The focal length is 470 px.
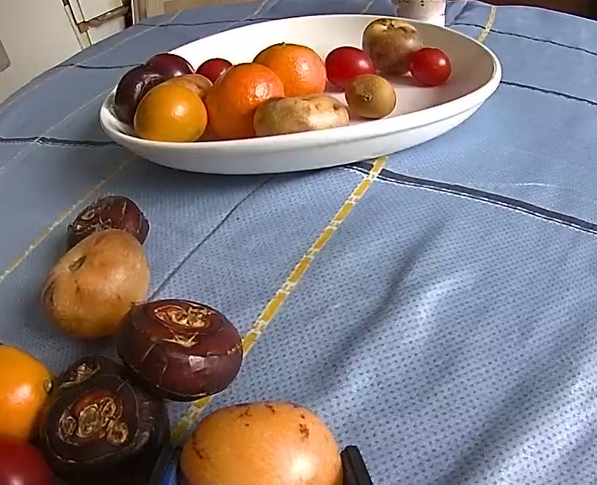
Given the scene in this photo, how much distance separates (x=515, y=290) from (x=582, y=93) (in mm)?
243

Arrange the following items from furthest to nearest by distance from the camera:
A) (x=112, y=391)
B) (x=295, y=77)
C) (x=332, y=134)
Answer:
(x=295, y=77)
(x=332, y=134)
(x=112, y=391)

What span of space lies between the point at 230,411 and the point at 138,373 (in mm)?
39

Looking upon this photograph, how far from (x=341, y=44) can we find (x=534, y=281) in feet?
0.928

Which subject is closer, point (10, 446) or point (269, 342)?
point (10, 446)

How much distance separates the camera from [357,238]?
0.198 metres

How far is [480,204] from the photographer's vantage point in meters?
0.208

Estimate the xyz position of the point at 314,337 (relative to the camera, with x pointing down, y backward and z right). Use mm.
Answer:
(33, -163, 6)

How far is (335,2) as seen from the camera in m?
0.570

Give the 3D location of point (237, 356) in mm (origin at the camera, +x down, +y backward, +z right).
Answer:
(35, -141, -19)

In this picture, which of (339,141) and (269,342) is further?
(339,141)

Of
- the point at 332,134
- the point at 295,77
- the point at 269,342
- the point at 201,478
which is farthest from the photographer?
the point at 295,77

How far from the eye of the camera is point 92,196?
10.53 inches

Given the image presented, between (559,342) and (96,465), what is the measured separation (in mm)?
158

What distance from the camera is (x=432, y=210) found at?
208 millimetres

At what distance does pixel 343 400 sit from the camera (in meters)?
0.141

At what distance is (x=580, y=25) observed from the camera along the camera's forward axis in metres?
0.438

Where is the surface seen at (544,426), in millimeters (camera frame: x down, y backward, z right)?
(52, -121, 77)

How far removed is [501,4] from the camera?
1.046m

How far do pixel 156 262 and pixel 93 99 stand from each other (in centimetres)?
30.3

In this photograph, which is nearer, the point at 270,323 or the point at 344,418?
the point at 344,418

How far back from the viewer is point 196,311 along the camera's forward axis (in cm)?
15.0

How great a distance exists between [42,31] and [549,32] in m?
1.459
